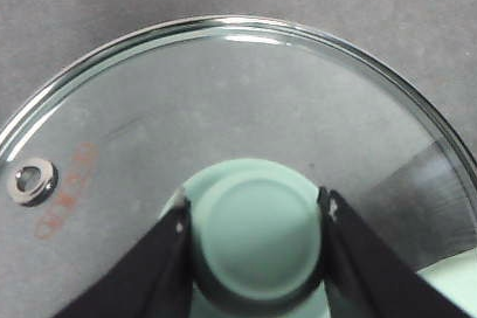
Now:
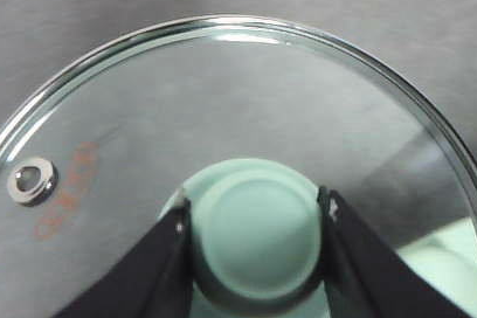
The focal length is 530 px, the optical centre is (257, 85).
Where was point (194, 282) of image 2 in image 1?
on the gripper
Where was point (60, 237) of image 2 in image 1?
moved
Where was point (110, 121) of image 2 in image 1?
moved
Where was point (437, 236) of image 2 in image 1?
out of view
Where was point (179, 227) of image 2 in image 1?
on the gripper
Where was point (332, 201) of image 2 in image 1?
on the gripper
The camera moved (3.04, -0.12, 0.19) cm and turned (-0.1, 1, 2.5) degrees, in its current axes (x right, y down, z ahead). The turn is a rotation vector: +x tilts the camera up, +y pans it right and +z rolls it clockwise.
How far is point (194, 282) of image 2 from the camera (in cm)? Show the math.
In image 1: it moves with the camera, so can't triangulate
Estimated depth ≈ 10.8 cm
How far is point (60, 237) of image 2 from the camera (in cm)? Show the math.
In image 1: it moved, so can't triangulate
Estimated depth ≈ 15.8 cm
